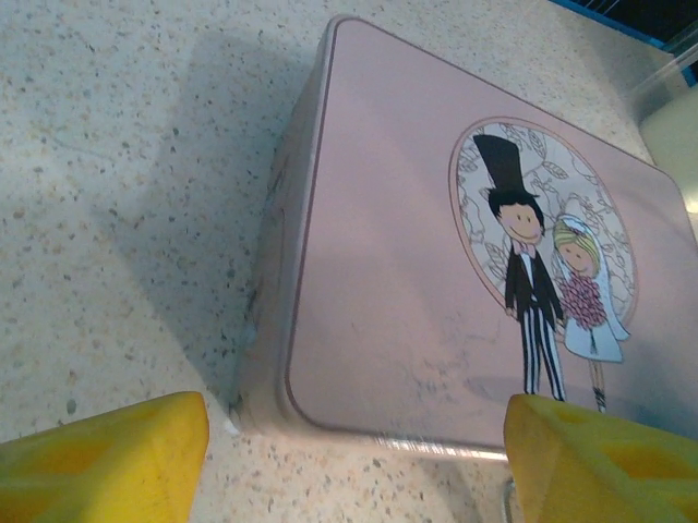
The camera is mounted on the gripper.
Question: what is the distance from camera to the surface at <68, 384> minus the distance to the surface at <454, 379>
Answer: 0.024 m.

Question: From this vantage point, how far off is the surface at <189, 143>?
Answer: 0.227 m.

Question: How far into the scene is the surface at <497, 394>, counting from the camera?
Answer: 0.148 m.

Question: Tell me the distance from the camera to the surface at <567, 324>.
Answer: 0.177 m.

